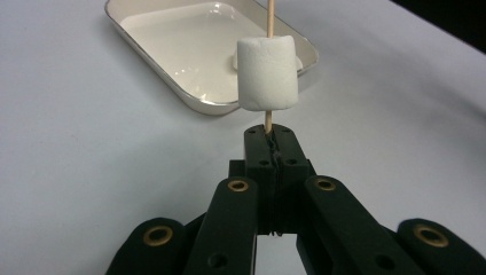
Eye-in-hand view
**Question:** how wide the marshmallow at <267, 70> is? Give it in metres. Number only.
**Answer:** 0.021

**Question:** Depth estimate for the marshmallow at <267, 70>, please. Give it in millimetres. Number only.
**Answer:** 88

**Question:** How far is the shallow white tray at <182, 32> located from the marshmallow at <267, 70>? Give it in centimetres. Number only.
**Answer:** 17.6

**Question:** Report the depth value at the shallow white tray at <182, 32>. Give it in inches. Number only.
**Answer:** 9.2

